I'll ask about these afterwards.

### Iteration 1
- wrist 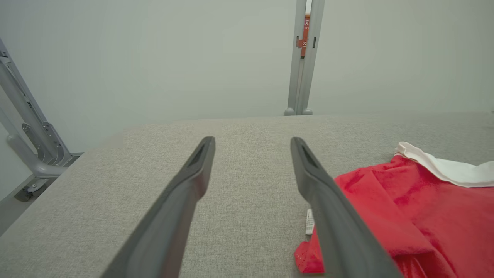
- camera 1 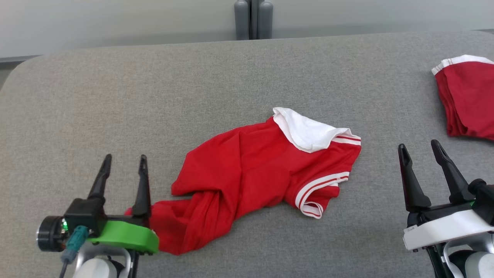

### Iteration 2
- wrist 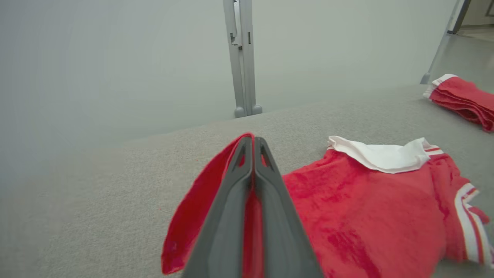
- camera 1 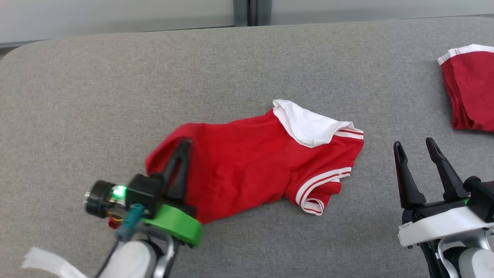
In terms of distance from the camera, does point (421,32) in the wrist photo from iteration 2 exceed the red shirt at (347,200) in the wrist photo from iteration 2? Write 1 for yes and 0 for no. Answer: 1
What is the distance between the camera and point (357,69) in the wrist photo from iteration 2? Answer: Roughly 0.774 m
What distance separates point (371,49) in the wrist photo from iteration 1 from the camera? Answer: Roughly 0.625 m
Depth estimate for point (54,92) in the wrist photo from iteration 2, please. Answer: Roughly 0.539 m
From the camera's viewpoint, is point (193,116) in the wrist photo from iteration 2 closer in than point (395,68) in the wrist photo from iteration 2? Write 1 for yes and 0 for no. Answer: 1
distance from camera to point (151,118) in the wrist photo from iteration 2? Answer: Roughly 0.667 m
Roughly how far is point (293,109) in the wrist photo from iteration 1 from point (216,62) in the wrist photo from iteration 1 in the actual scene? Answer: Roughly 0.341 m
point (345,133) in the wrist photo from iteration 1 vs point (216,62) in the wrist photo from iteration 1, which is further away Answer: Point (216,62) in the wrist photo from iteration 1
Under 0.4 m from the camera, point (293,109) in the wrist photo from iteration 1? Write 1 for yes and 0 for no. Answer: 0
